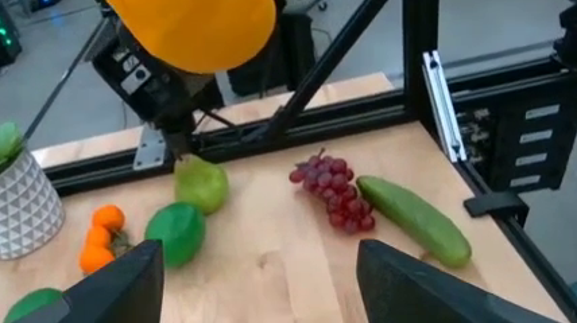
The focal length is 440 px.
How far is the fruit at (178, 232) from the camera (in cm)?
51.9
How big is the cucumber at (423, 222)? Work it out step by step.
Actual span ≈ 14.7 cm
Opposite edges: (368, 176), (468, 260)
Span in pixels = sqrt((468 - 368)^2 + (260 - 176)^2) = 131 px
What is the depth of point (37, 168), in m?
0.62
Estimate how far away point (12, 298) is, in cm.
55.7
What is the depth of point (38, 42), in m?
4.94
